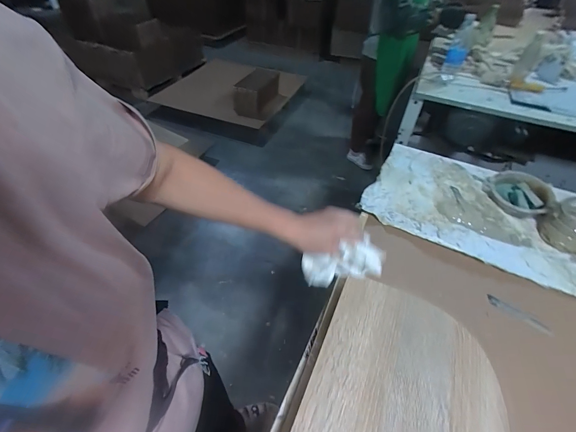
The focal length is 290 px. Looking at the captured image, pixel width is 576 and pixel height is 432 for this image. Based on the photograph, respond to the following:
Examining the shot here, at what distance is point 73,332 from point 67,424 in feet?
0.183

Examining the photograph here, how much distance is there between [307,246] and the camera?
1.523 ft

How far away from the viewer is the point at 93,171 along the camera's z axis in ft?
0.789

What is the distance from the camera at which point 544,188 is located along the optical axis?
2.211 feet

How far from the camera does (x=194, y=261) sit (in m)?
1.657

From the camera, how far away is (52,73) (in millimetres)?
198

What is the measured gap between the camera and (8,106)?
0.557ft

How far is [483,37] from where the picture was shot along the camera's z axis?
1282 mm

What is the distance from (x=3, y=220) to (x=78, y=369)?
0.103 metres

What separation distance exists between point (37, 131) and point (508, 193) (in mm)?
877

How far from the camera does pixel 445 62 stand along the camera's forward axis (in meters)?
1.117

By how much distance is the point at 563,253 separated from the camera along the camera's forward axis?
58.8 centimetres

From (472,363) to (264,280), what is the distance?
1218 mm

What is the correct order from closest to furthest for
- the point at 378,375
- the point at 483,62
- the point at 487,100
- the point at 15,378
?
the point at 15,378 < the point at 378,375 < the point at 487,100 < the point at 483,62

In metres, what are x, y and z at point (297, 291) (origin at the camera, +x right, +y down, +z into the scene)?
(0.045, 0.377, 1.447)

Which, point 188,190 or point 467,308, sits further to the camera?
point 467,308

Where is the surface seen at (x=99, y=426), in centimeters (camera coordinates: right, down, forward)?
(-13.5, 15.1, 20.9)

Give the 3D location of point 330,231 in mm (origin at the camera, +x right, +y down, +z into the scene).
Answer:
(66, 24, 454)

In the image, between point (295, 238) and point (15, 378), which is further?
point (295, 238)

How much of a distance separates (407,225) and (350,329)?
0.284 metres

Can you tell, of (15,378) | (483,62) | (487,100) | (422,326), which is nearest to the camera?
(15,378)

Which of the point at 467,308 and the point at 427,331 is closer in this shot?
the point at 427,331

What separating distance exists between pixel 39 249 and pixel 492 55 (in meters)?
1.717
